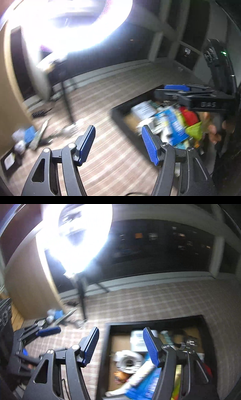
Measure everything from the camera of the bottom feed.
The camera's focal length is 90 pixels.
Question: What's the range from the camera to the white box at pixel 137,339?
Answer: 0.236 metres

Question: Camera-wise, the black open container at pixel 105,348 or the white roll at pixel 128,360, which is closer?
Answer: the white roll

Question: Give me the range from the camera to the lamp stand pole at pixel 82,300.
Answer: 0.348 metres

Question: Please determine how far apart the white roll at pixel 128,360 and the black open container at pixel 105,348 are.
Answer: 0.067 metres

